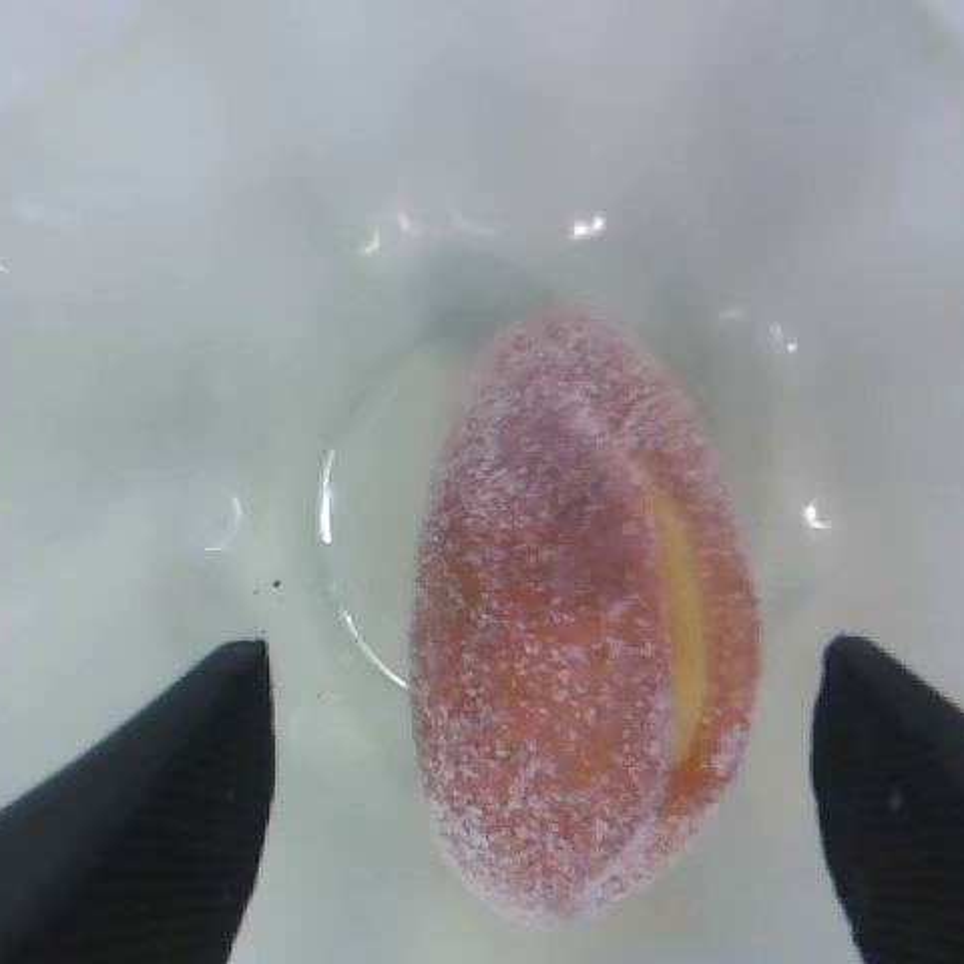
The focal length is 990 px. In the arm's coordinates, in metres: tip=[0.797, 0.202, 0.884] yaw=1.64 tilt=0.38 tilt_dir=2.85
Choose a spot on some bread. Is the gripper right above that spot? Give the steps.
Bread: pixel (577, 601)
Where the gripper would land: (506, 638)
Error right in the image ≈ 0.011 m
Error up in the image ≈ 0.006 m
Image right, in the arm's axes = (cos(yaw), sin(yaw)) = (cos(1.64), sin(1.64)) = (-0.069, 0.998)
Image up, in the arm's axes = (-sin(yaw), cos(yaw)) = (-0.998, -0.069)
Move = error right × image right + error up × image up = 0.011 × (-0.069, 0.998) + 0.006 × (-0.998, -0.069) = (-0.007, 0.011) m
New position = tip + move = (0.797, 0.202) + (-0.007, 0.011) = (0.790, 0.213) m
Distance to move = √((-0.007)² + 0.011²) = 0.013 m
Lined up (within 0.02 m)? 0.013 < 0.02, so yes
